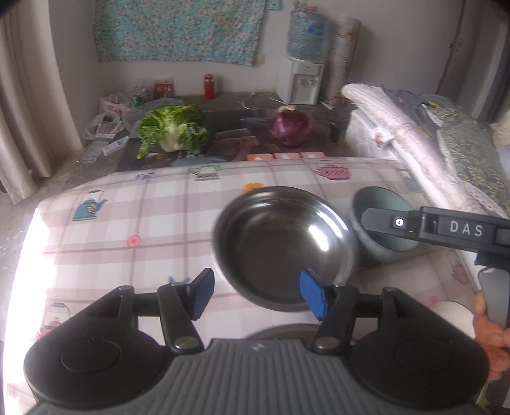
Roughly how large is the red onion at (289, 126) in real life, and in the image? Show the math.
Real span ≈ 8.4 cm
Edges: (274, 118), (307, 136)
Span in the image = √((307 - 274)² + (136 - 118)²) = 38 px
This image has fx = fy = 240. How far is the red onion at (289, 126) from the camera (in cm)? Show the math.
Depth = focal length · real span / span in the image = 240 · 8.4 / 38 = 53.1 cm
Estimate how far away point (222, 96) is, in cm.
169.4
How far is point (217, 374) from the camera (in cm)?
4.8
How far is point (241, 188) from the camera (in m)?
0.378
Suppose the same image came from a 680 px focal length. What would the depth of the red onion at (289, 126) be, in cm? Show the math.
Depth = focal length · real span / span in the image = 680 · 8.4 / 38 = 150.3 cm
